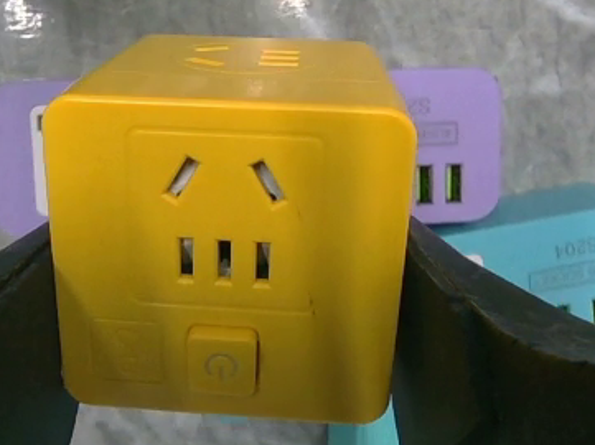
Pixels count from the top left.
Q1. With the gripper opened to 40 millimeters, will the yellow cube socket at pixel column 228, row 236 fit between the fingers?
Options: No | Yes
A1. No

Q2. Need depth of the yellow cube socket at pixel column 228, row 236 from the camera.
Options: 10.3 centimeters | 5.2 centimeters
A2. 10.3 centimeters

